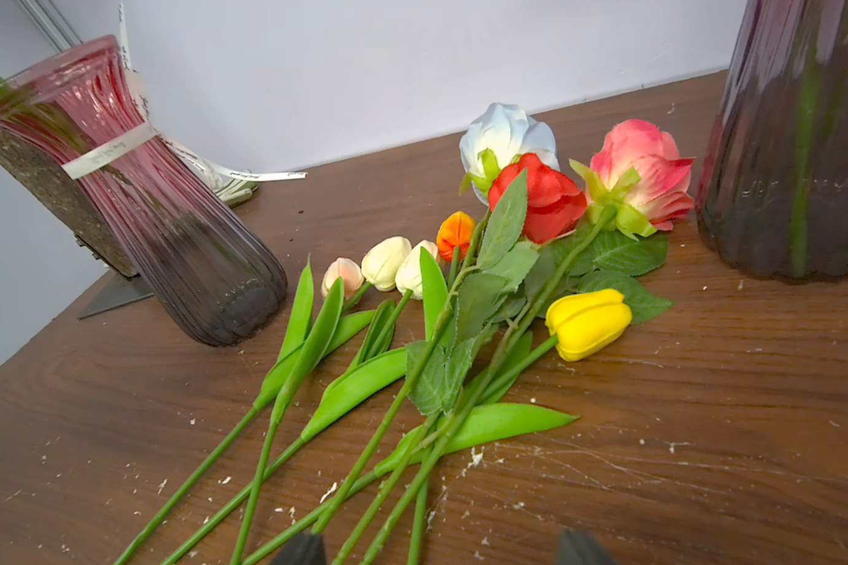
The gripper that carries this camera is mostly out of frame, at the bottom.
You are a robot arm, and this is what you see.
* **the leafy rose stem at (x=446, y=432) offset left or right of the jaws:** Right 0.5 in
* **the yellow tulip at (x=590, y=320) depth along approach from the gripper tips:** 5.6 in
* **forward gap from the fingertips along the approach axis to the orange tulip at (x=454, y=235):** 10.1 in
* **the orange tulip at (x=454, y=235) side-to-side offset from the gripper axis:** Right 1.0 in
* **the yellow tulip at (x=590, y=320) L/R of the jaws:** Right
* **depth of the leafy rose stem at (x=446, y=432):** 9.0 in
